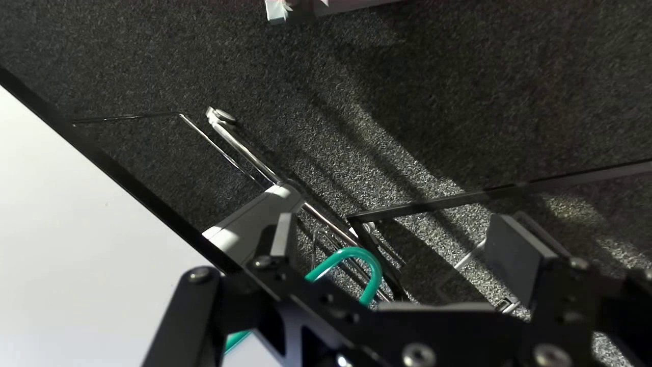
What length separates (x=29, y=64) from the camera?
113.2 centimetres

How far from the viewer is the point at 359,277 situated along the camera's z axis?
1.094 metres

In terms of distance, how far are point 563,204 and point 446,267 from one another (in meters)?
0.356

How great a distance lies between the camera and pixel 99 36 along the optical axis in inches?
42.43

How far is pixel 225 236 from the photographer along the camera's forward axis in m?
0.512

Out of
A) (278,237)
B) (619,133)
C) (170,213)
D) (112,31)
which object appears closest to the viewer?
(278,237)

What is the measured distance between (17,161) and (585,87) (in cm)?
113.9

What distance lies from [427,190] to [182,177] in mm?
761

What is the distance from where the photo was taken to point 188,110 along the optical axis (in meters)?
1.075

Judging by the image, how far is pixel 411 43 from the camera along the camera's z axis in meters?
0.936

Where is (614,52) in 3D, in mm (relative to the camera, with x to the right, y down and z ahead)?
(729, -324, 868)

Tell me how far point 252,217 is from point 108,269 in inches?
11.28

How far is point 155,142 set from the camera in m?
1.112

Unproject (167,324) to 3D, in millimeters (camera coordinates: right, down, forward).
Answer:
(-39, 36, 88)

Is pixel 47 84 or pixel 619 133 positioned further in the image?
pixel 47 84

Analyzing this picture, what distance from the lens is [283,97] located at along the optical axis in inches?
40.17

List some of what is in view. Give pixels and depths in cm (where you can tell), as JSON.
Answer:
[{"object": "coat hanger", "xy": [375, 269]}, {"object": "worktop", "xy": [76, 229], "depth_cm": 33.7}]

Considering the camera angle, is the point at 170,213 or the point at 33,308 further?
the point at 33,308
